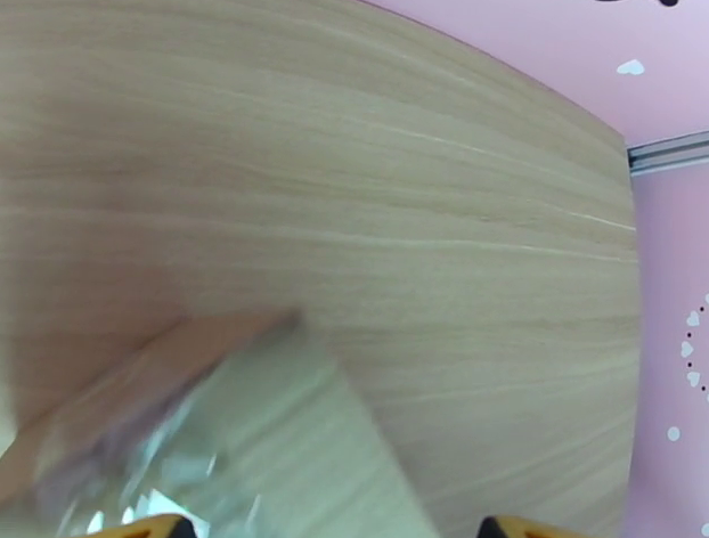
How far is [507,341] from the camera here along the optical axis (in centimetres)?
41.2

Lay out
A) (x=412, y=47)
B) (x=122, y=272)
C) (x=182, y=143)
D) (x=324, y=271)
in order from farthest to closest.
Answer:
(x=412, y=47), (x=324, y=271), (x=182, y=143), (x=122, y=272)

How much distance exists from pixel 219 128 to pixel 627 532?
81.9 centimetres

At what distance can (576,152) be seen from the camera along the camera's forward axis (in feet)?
1.687

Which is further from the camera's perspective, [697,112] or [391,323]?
[697,112]

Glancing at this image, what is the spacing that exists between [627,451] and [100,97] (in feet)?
2.356

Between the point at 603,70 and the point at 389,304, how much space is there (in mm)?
372

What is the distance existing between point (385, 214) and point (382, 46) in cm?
14.7

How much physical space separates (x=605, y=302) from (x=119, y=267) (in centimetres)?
51.9

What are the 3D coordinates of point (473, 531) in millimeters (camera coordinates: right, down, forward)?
(112, 236, 377)

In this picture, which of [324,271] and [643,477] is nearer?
[324,271]

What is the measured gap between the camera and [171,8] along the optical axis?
273mm

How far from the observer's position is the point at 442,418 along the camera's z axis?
36.4 centimetres

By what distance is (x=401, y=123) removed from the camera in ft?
1.205

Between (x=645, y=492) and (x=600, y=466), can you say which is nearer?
(x=600, y=466)

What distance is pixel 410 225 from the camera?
14.24 inches

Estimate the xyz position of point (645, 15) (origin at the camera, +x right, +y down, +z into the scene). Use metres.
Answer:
(0.274, -0.243, 0.328)

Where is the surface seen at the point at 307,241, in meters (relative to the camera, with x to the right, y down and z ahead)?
(-0.031, -0.018, 0.314)

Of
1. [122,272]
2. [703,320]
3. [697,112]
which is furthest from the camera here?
[703,320]

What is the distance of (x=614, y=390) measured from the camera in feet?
1.731

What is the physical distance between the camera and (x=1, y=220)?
0.691 feet

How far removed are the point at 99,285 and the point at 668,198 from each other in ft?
2.445

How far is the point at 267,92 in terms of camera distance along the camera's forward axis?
307 mm
